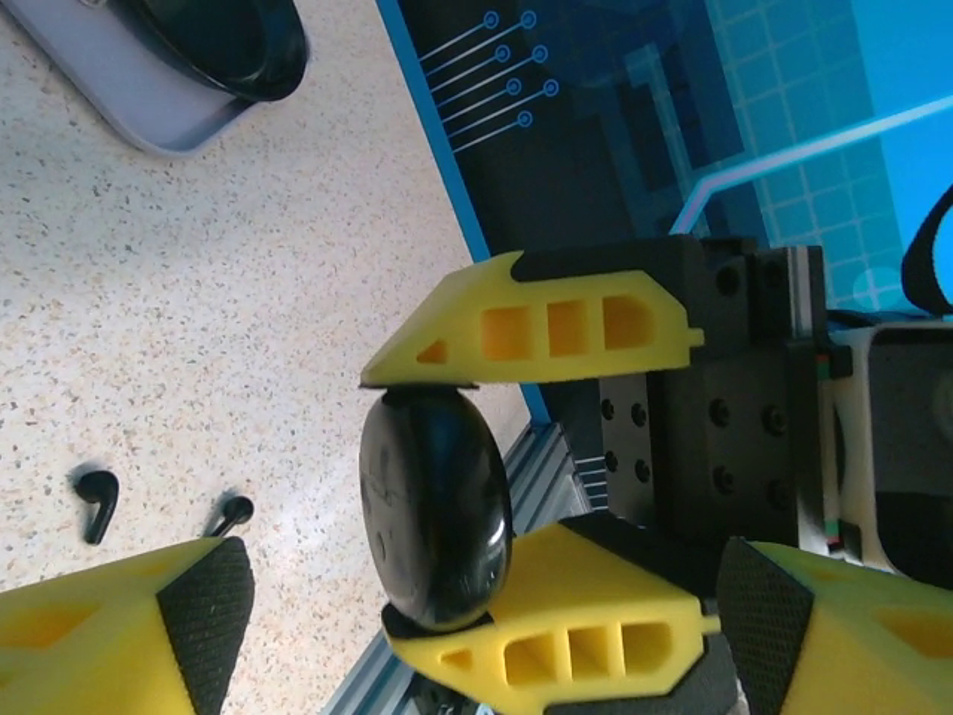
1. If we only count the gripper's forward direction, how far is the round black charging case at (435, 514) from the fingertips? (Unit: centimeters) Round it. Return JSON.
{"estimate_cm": 1}
